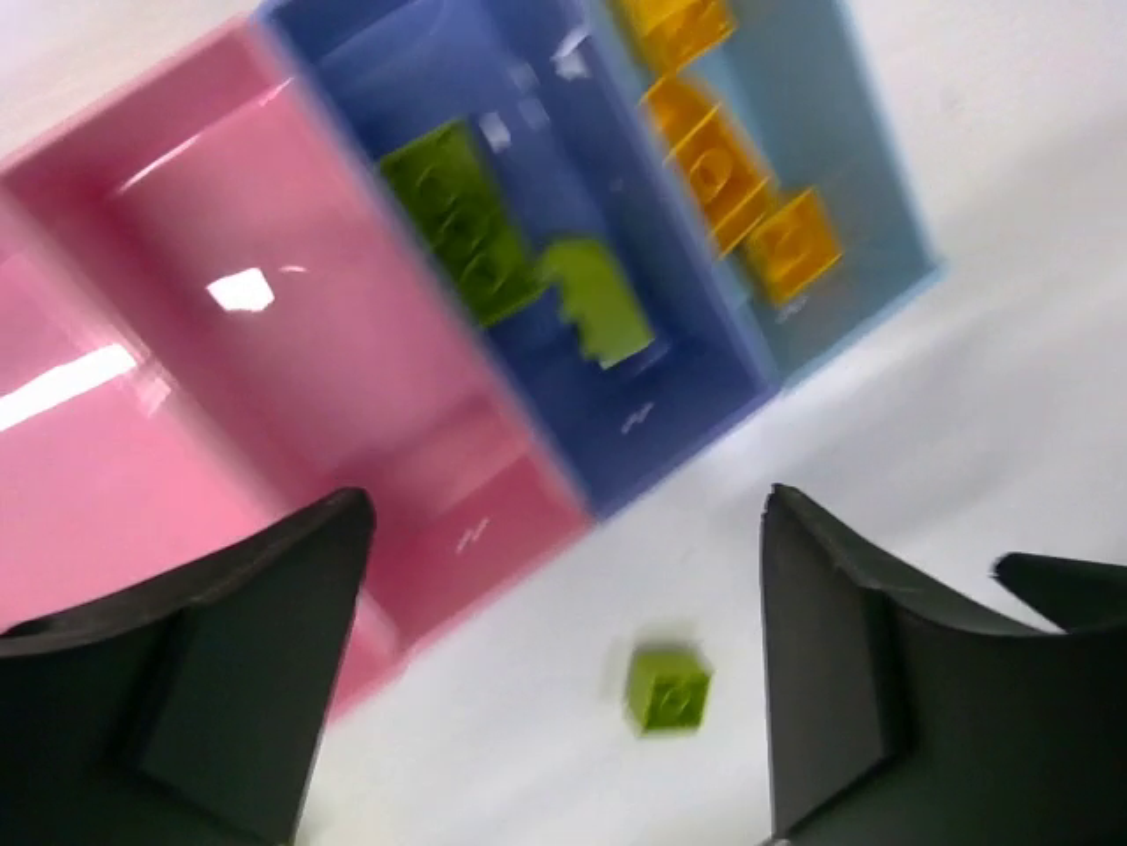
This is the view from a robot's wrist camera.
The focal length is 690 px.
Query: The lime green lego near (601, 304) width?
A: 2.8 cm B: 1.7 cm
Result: A
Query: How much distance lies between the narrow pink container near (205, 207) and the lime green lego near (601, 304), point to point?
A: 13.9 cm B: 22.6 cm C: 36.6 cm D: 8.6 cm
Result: A
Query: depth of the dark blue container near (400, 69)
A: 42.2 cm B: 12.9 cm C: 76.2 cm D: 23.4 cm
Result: D
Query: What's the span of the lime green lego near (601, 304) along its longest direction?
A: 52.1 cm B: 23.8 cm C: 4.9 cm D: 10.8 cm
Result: C
